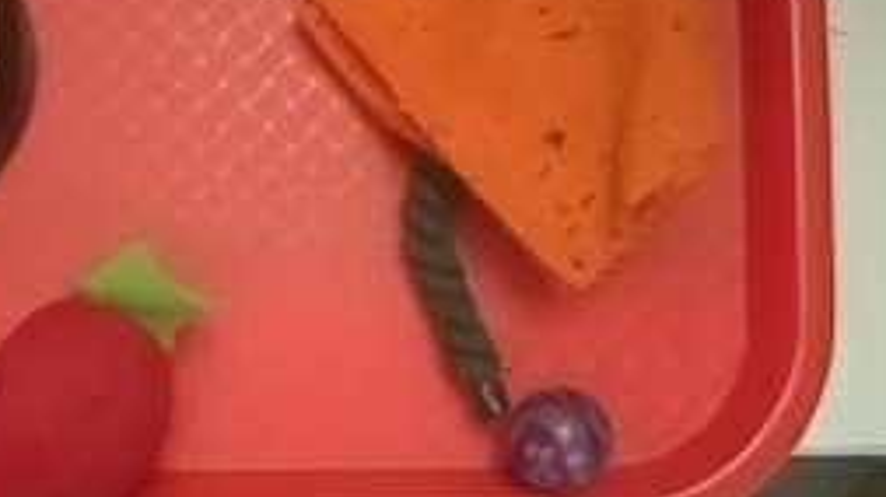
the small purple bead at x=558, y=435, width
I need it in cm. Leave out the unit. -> 2.6
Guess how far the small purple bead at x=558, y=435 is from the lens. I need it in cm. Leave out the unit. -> 28.1
